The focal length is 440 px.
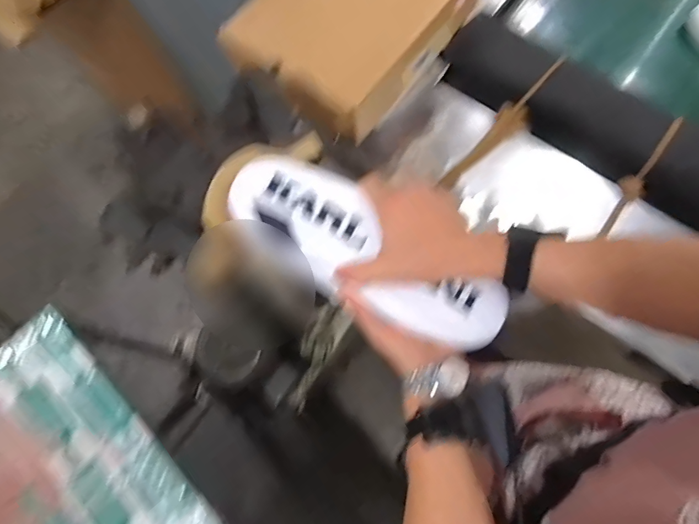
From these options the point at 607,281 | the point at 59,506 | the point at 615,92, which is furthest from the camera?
the point at 615,92

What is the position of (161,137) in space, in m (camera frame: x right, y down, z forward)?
(-0.214, -0.143, 0.515)

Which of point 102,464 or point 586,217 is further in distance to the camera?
point 586,217

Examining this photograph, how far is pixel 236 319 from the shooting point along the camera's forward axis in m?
1.059

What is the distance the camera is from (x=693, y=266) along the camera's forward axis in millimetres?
306

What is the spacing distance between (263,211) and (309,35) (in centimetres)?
46.5

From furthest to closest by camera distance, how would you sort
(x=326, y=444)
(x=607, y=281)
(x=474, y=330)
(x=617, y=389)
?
1. (x=326, y=444)
2. (x=617, y=389)
3. (x=474, y=330)
4. (x=607, y=281)

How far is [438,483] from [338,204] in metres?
0.268

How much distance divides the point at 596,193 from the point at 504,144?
7.42 inches

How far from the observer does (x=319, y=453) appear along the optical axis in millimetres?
1219

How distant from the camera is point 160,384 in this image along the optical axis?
136.5cm

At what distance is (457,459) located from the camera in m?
0.383

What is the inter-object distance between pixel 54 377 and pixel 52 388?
1.7cm

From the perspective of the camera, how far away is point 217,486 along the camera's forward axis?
1178 millimetres

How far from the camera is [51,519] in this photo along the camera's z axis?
2.126ft

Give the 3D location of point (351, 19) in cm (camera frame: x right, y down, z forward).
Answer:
(0.4, -41.2, 74.8)

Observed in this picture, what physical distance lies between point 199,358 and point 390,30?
0.774 metres

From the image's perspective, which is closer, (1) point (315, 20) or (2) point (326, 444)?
(1) point (315, 20)

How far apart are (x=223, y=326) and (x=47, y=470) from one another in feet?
1.375

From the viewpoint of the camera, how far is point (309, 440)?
1.222 metres

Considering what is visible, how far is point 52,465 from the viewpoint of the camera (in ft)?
2.272

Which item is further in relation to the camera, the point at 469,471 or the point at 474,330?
the point at 474,330

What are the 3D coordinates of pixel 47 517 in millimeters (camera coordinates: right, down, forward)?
(-438, 371, 661)
